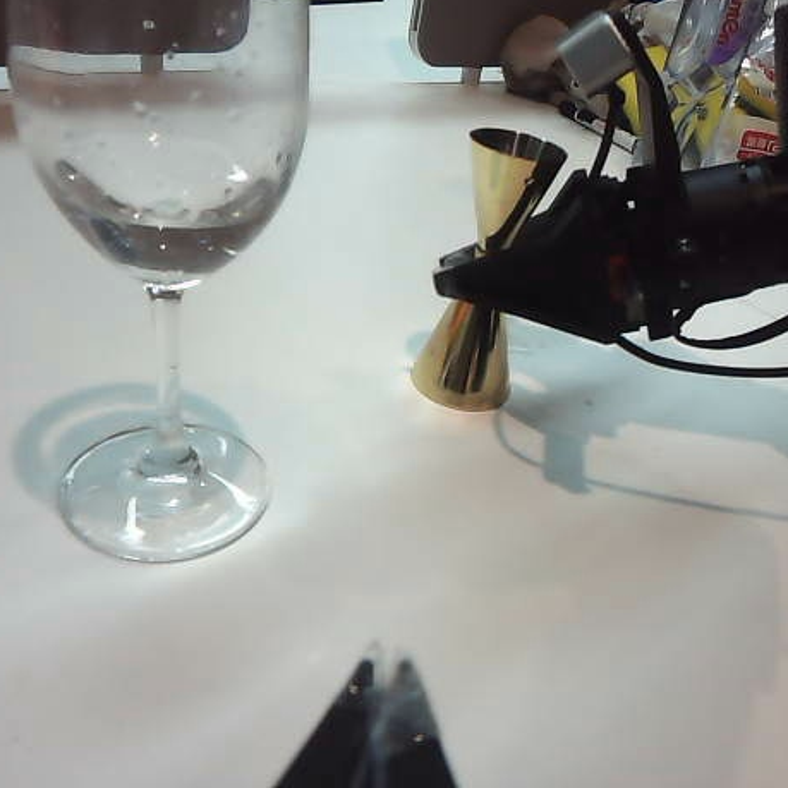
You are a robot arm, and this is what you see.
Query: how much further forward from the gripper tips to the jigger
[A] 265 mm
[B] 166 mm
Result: A
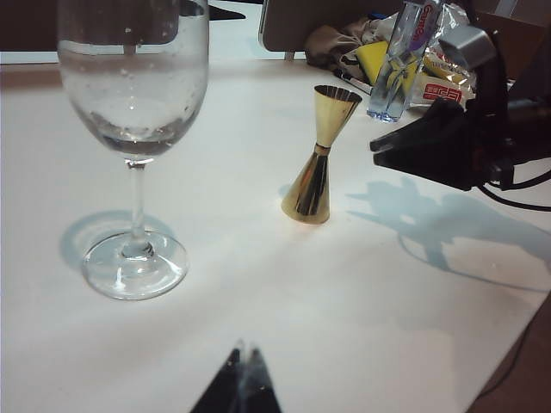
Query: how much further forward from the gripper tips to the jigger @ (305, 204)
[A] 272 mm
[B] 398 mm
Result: A
